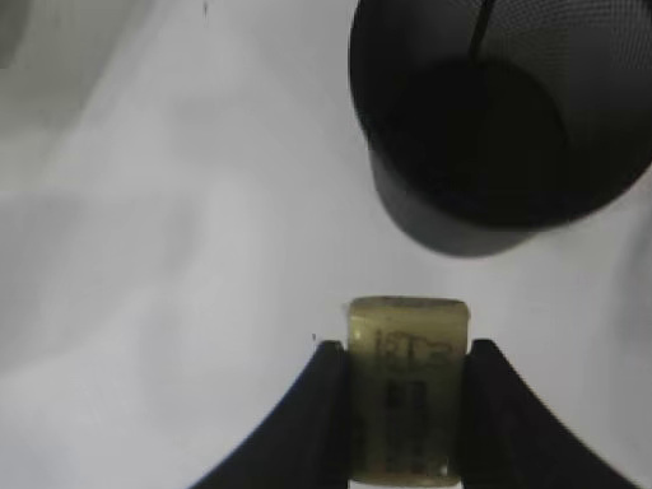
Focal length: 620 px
From the image, the width of the eraser at (406, 394) is estimated at 0.018 metres.
The physical length of the eraser at (406, 394) comes to roughly 0.034 metres.
Comparing the eraser at (406, 394) and the holder at (516, 87), the smaller distance from the camera belongs to the eraser.
